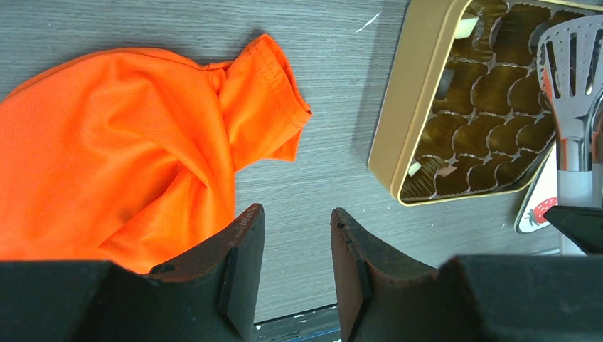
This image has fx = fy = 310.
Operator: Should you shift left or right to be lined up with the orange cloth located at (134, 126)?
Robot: Left.
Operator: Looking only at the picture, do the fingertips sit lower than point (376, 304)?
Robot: No.
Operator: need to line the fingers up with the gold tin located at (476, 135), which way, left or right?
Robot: Right.
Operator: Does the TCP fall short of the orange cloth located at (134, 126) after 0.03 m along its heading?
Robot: Yes.
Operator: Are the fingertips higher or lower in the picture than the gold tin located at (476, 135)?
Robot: Lower.
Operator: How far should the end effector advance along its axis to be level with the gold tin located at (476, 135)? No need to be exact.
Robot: 12 cm.
